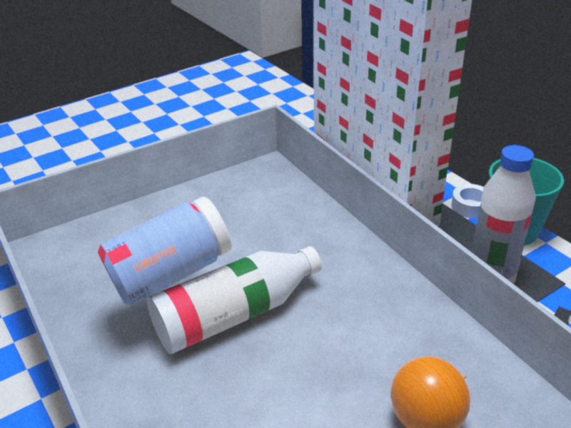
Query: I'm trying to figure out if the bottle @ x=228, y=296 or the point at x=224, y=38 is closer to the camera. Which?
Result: The bottle @ x=228, y=296.
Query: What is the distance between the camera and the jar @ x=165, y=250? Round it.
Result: 0.63m.
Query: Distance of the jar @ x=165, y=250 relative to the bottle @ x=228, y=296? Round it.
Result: 0.08m.
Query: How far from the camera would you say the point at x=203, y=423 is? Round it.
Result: 0.60m.
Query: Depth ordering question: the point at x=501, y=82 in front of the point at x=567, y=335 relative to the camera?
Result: Nope.
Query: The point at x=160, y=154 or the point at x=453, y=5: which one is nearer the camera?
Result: The point at x=453, y=5.
